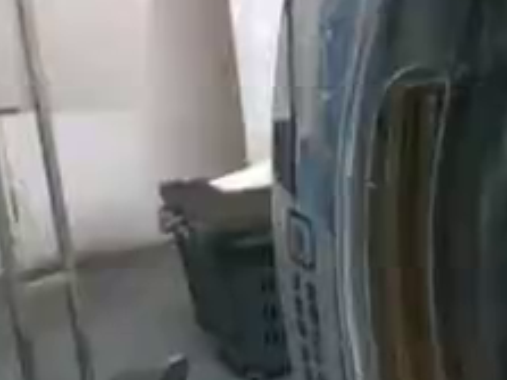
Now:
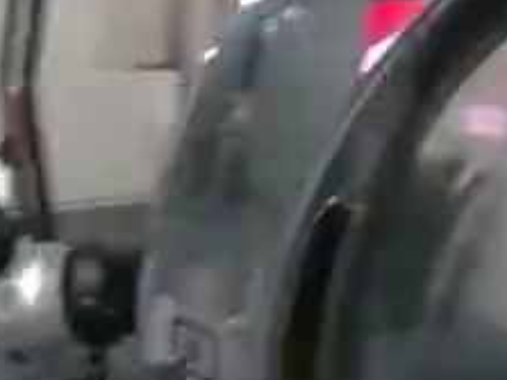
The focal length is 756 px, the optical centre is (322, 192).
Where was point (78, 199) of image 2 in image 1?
out of view
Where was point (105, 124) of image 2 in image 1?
out of view
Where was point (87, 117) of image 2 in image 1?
out of view
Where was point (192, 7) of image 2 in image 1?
out of view
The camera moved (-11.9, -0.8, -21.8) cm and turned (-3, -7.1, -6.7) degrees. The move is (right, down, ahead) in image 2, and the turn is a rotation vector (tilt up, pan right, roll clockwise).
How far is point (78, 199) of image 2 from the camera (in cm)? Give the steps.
In image 1: out of view, so can't triangulate
Depth by eye: about 349.7 cm
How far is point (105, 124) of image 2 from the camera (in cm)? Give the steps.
In image 1: out of view, so can't triangulate
Depth by eye: about 348.9 cm
